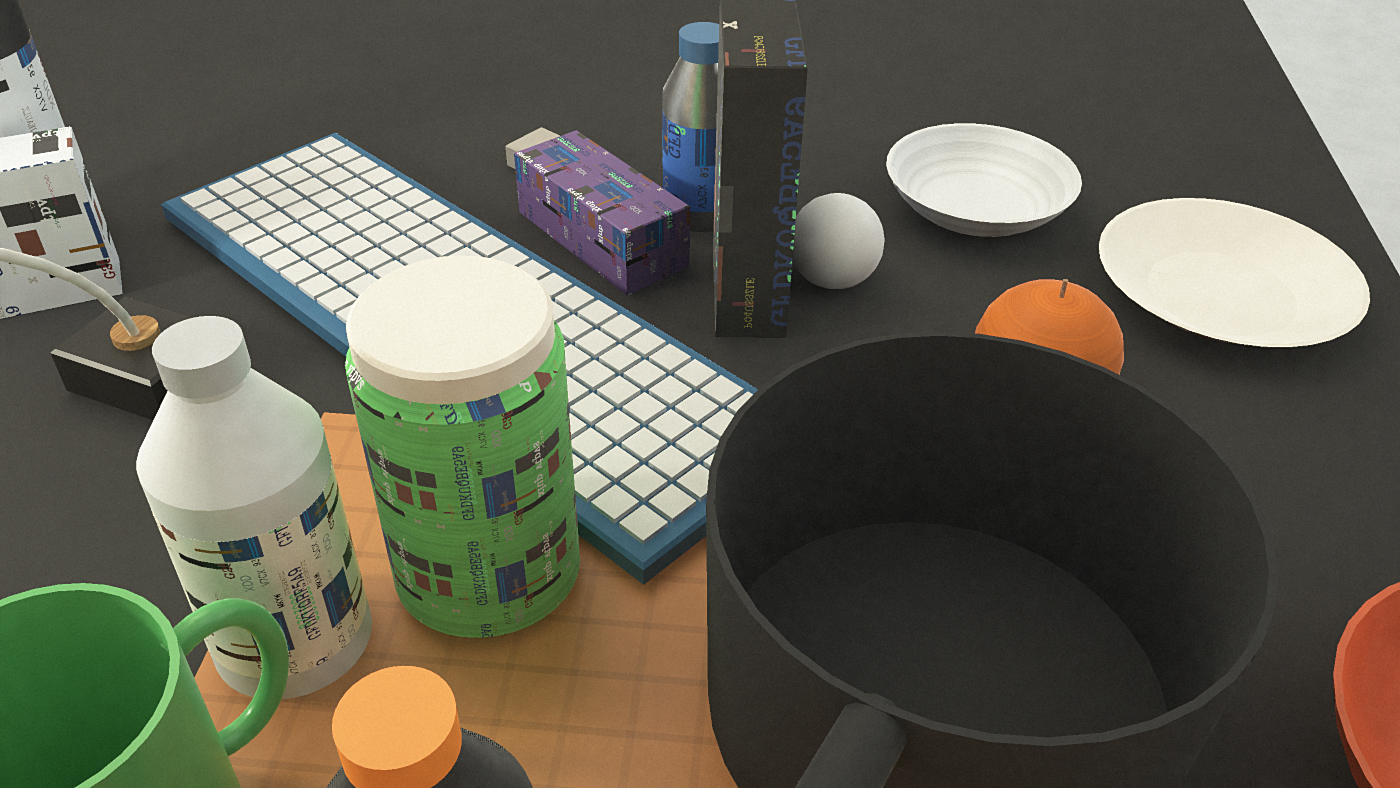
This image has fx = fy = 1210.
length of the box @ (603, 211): 5.0 in
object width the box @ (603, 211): 2.5 in
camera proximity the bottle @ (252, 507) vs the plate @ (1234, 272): the bottle
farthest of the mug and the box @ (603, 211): the box
